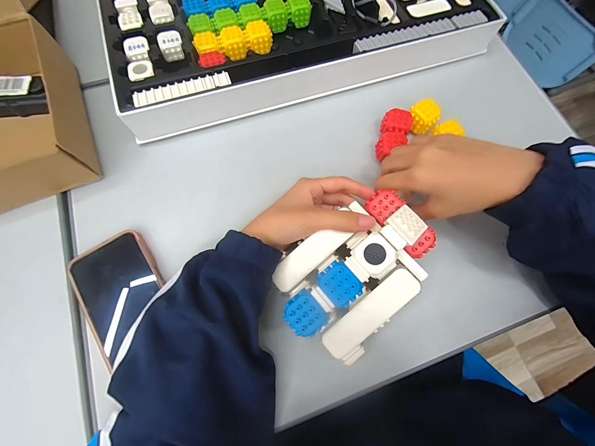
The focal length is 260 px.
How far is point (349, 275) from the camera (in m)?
0.214
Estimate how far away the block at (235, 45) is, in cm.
37.4
